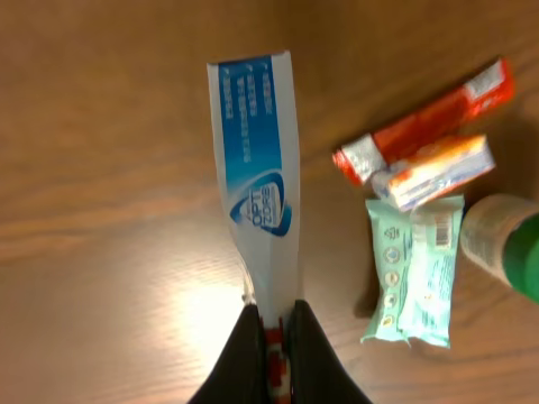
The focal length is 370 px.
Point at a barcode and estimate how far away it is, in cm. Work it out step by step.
Pixel: (489, 80)
Opposite edges: (469, 93), (502, 70)
Span in the image = √((502 − 469)² + (93 − 70)²) = 40 px
Physical span ≈ 3.1 cm
Depth = focal length × physical span / span in the image = 370 × 3.1 / 40 = 28.7 cm
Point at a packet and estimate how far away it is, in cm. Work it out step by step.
Pixel: (416, 237)
Opposite edges: (377, 269), (454, 272)
Span in the image = √((454 − 377)² + (272 − 269)²) = 77 px
Physical span ≈ 6.5 cm
Depth = focal length × physical span / span in the image = 370 × 6.5 / 77 = 31.2 cm
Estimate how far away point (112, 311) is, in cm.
32.2
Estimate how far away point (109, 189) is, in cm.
29.8
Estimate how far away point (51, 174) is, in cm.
29.4
